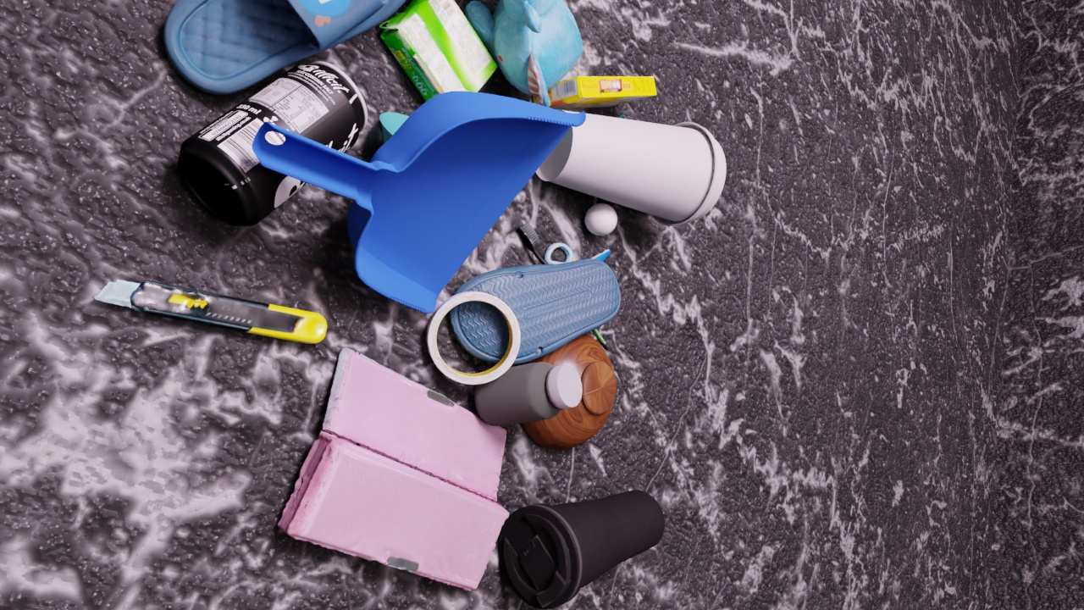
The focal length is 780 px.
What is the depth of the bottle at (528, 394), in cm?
80.6
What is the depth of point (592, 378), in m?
0.86
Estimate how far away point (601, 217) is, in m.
0.95
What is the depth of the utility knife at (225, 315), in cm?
62.9
